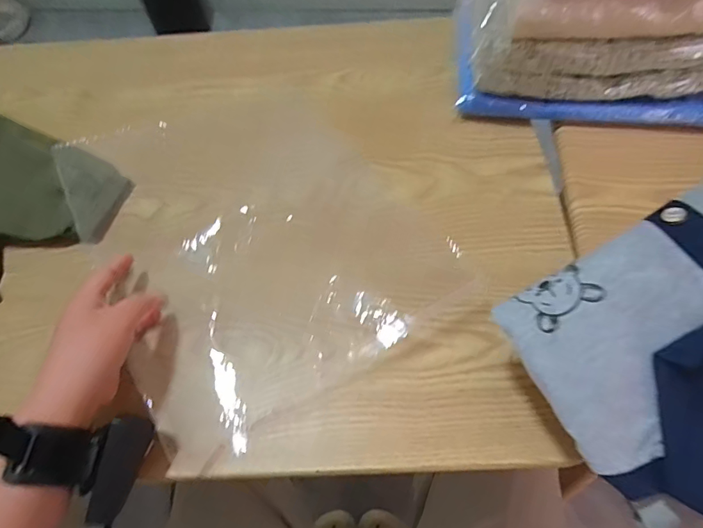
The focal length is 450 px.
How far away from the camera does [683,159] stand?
46.7 cm

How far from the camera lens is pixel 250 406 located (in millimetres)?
371

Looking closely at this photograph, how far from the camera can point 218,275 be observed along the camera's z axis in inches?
17.19

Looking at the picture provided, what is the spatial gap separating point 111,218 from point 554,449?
468mm

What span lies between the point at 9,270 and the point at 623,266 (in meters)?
0.54

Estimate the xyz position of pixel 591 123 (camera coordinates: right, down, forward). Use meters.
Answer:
(0.281, -0.164, 0.530)

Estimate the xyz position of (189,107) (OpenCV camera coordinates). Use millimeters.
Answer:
(-208, -200, 580)

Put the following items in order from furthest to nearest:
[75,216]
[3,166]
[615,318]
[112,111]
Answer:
[112,111], [3,166], [75,216], [615,318]

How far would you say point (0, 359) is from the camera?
404 mm

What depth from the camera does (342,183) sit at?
0.50m

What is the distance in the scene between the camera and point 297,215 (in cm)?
47.4

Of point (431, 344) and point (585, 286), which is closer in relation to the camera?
point (585, 286)

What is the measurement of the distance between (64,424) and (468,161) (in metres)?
0.44

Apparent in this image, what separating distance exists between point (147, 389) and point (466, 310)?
0.28 metres

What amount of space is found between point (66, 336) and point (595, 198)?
1.617 ft

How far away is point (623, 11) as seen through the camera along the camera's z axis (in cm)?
42.0

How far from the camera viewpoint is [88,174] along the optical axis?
49.6cm

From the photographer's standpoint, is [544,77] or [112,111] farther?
[112,111]

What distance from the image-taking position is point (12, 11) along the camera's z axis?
2092 millimetres

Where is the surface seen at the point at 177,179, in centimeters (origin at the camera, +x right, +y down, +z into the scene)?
(-20.0, -9.7, 52.0)

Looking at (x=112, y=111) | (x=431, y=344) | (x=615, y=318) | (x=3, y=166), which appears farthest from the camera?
(x=112, y=111)

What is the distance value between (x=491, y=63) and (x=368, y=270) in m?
0.26

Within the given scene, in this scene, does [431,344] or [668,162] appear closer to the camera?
[431,344]
